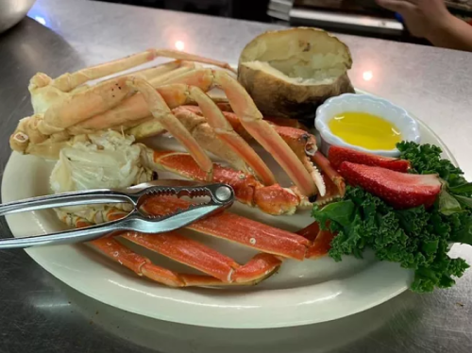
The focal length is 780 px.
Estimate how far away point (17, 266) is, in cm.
50.1
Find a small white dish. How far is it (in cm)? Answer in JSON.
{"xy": [367, 108], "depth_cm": 57.7}
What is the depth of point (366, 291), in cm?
45.0
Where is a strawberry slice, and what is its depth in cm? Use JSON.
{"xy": [393, 185], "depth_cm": 45.2}
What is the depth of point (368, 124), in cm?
57.0
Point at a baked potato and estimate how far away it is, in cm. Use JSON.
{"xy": [295, 71], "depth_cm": 58.8}
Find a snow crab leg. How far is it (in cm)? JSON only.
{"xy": [203, 253], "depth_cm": 46.7}
